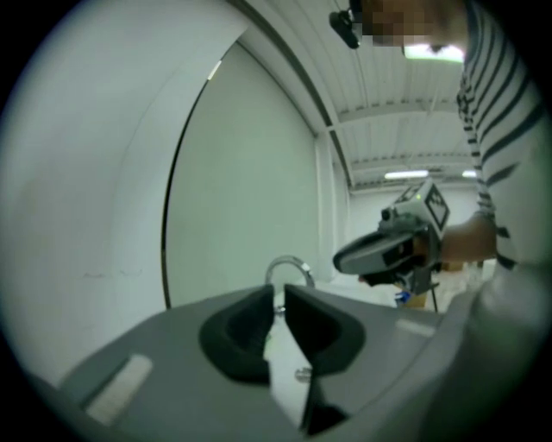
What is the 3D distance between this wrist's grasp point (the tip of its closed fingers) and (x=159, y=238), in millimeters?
252

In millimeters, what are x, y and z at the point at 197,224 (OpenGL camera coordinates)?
(-275, -14, -411)

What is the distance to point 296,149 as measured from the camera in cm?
116.0

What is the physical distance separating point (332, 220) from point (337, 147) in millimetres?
1801

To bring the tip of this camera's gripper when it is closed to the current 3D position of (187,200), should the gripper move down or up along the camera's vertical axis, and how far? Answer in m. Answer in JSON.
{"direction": "up", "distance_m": 0.121}

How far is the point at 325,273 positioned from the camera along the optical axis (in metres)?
1.52

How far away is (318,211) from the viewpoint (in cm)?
162.8

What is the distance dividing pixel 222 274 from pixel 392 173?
181.68 inches

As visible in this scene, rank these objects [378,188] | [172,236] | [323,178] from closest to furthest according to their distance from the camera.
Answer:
[172,236] < [323,178] < [378,188]

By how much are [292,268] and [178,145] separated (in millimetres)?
977

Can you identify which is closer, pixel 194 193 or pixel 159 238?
pixel 159 238

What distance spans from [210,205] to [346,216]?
293.7 cm

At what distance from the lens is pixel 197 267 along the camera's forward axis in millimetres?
393

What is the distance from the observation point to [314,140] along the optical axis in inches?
68.80

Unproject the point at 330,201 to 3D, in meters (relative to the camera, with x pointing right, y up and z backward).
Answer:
(0.691, 0.249, -1.598)

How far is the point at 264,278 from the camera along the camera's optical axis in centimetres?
67.4

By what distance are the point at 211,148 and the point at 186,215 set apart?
0.942ft

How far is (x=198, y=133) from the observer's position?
406mm

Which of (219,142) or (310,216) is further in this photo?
(310,216)

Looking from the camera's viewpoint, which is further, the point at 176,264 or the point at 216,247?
the point at 216,247

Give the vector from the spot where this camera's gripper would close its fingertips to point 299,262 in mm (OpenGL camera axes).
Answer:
(49, -53, -207)

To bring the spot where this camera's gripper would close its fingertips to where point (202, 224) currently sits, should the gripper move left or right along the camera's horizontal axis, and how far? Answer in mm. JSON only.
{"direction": "left", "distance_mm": 273}

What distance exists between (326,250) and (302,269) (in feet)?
4.53

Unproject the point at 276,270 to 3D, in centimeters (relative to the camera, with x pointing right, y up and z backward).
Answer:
(-0.4, -30.7, -77.2)

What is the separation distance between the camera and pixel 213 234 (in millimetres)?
458

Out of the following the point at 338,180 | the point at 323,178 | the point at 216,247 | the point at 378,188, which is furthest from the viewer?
the point at 378,188

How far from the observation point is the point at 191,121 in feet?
1.24
